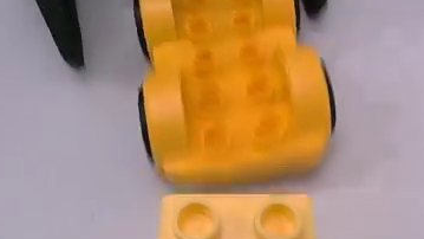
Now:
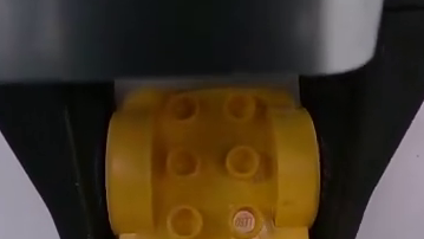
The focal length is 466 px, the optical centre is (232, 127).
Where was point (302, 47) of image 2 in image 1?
moved
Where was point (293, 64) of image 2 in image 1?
moved
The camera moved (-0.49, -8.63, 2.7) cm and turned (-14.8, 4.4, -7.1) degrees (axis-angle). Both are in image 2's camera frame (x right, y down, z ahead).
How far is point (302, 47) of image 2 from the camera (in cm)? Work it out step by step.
Match in image 1: it moved, so can't triangulate
Depth by eye ≈ 5.3 cm
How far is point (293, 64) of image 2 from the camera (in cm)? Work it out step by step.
Match in image 1: it moved, so can't triangulate
Depth by eye ≈ 5.4 cm
